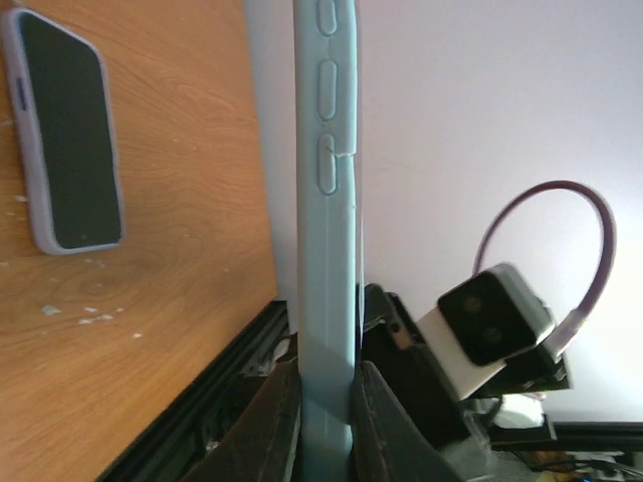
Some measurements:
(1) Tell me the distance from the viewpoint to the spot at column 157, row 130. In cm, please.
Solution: Maybe 39.0 cm.
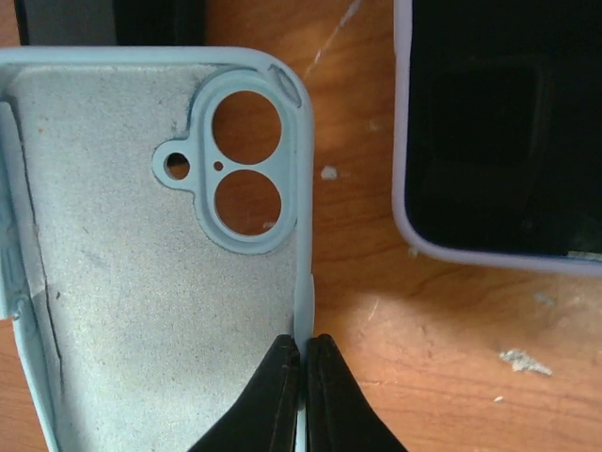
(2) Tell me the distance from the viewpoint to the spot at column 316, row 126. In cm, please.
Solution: Maybe 10.8 cm.
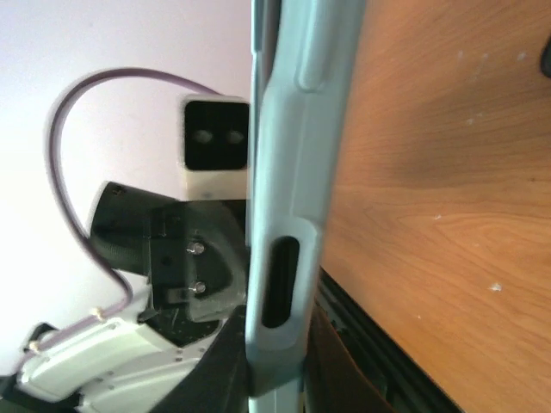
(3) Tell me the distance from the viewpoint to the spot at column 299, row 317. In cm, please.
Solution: Maybe 6.7 cm.
